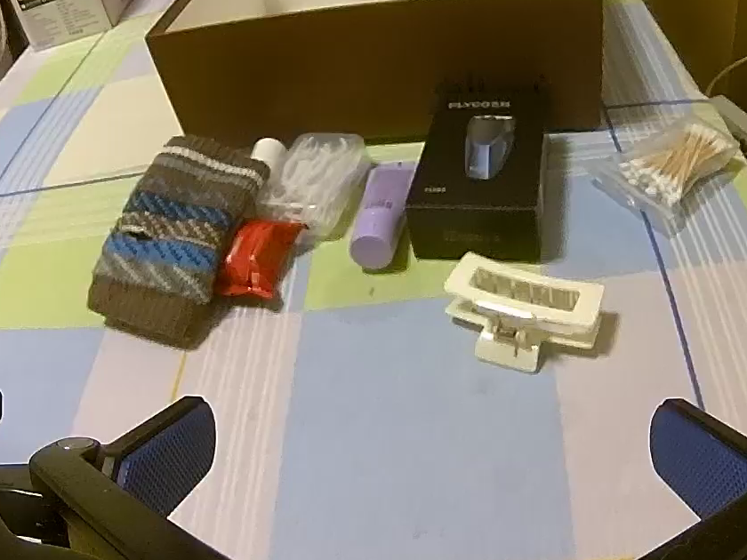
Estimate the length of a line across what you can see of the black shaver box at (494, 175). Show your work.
True span ≈ 8.0 cm
Edges: (415, 172), (543, 177)
Span in the image = √((543 − 415)² + (177 − 172)²) = 128 px
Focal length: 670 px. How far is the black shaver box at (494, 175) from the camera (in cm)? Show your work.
Distance = focal length × true span ÷ span in the image = 670 × 8.0 ÷ 128 = 41.9 cm
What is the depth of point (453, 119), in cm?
45.6
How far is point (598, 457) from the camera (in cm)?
31.2
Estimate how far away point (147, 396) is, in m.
0.38
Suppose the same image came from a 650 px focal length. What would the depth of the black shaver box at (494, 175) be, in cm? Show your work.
Distance = focal length × true span ÷ span in the image = 650 × 8.0 ÷ 128 = 40.6 cm
